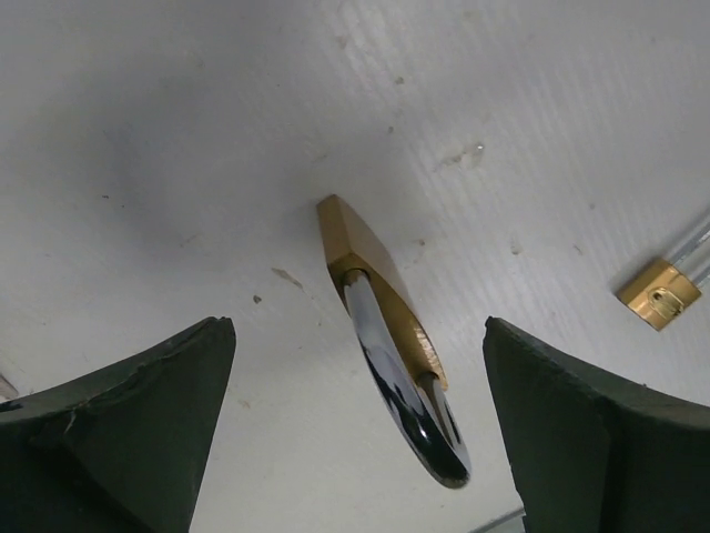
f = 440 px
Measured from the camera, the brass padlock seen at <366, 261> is 12.5 cm away.
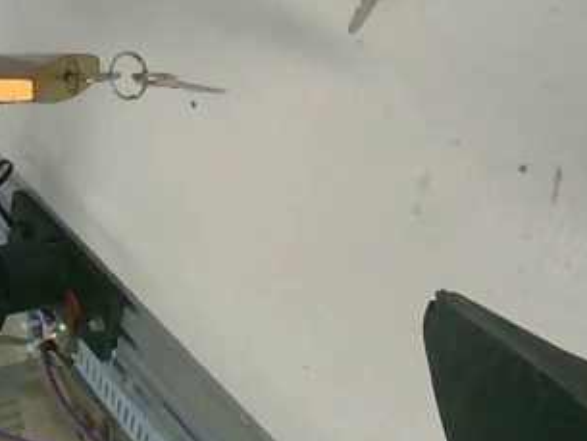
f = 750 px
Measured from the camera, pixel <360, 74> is 39.7 cm away.
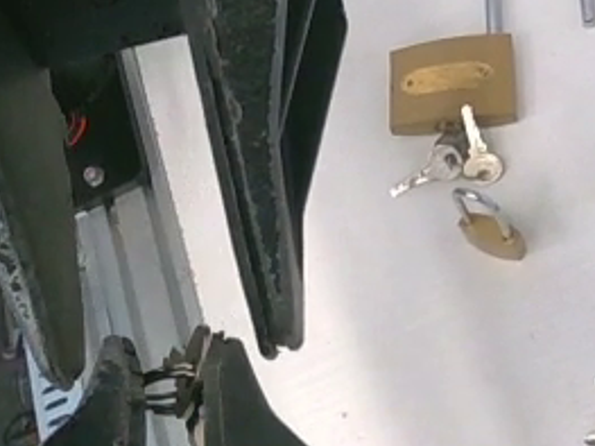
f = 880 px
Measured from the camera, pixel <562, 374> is 44.2 cm away.
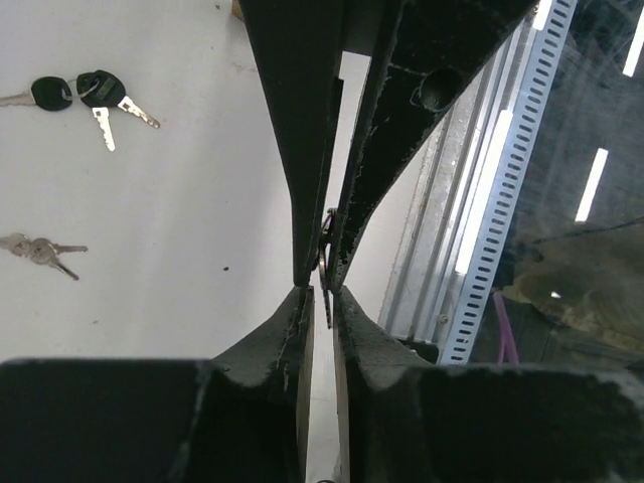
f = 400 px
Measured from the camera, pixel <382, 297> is 42.6 cm away.
